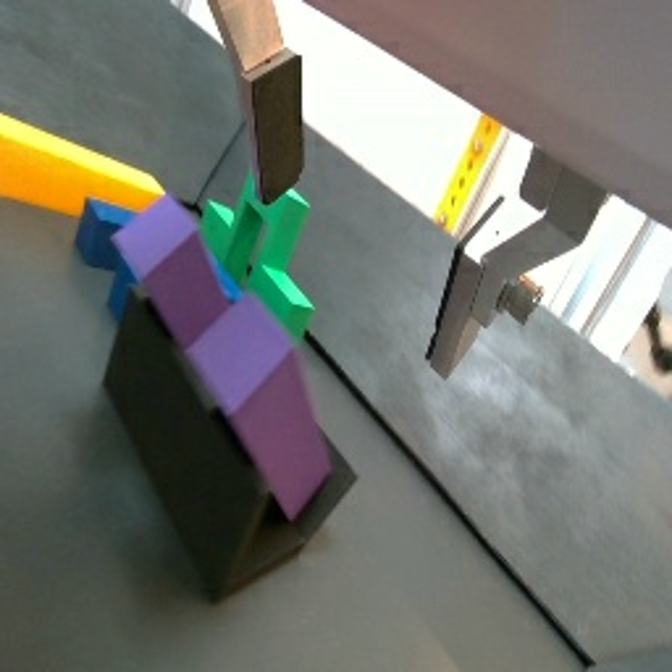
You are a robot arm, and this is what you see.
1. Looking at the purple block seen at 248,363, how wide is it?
1.2 inches.
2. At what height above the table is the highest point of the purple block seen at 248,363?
3.6 inches.
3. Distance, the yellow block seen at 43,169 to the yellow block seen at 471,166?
18.5 inches.
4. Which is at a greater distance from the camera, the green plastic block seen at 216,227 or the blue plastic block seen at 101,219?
The green plastic block.
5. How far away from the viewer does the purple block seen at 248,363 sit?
5.9 inches.
